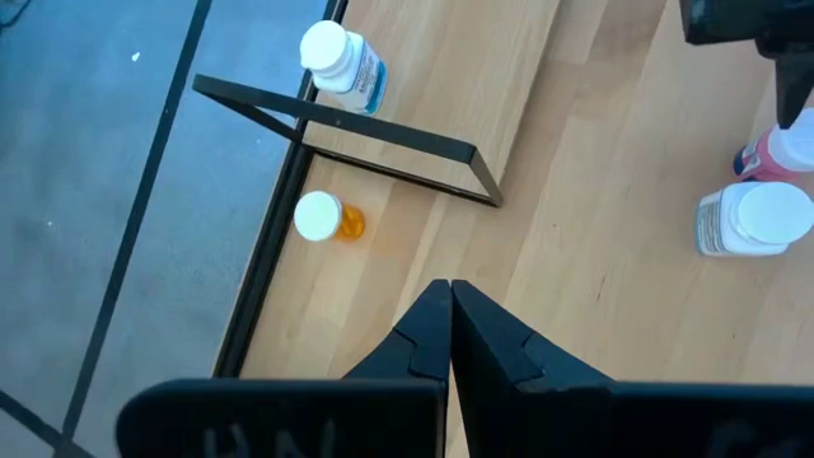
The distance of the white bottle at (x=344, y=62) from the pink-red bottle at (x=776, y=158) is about 30.6 centimetres.
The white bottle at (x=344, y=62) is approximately 5.0 centimetres in width.
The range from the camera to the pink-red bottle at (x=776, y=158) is 27.1 centimetres.
